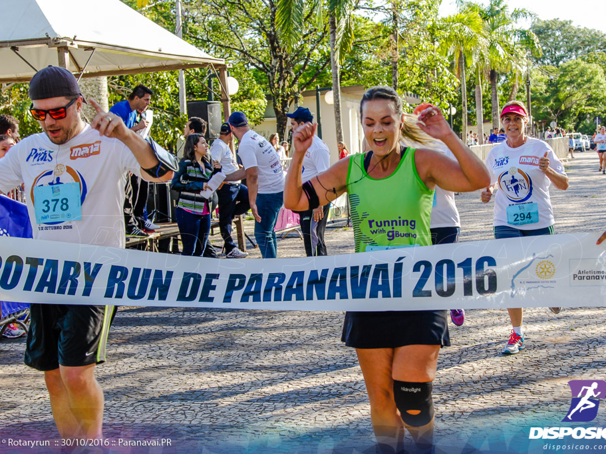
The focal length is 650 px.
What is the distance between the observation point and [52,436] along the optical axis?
13.2ft

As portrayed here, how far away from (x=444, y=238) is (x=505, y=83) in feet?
219

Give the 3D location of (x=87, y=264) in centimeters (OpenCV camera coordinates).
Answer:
(-121, 21, 370)

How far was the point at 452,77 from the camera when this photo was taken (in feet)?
113

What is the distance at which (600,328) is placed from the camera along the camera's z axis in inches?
238

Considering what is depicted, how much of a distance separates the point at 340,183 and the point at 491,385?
214 cm

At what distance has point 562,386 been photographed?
4.49m

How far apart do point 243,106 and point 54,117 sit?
2583 cm

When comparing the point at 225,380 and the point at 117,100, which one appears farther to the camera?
the point at 117,100

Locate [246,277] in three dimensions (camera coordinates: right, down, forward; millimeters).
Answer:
(-339, 303, 3926)

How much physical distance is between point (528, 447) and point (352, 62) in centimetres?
3173

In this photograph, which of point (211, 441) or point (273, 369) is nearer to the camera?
point (211, 441)

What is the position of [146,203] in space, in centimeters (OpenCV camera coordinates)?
(-240, -37, 1004)

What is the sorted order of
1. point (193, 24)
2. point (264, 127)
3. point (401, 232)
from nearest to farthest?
point (401, 232) < point (193, 24) < point (264, 127)

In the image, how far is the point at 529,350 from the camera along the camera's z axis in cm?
545

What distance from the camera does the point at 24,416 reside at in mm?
4470

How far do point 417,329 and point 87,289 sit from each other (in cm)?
185

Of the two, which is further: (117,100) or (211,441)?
(117,100)

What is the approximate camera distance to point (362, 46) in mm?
29653

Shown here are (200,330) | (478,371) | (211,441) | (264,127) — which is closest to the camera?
(211,441)

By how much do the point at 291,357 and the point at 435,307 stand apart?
100 inches

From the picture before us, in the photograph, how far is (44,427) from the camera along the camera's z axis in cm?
423

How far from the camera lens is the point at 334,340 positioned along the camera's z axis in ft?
20.1
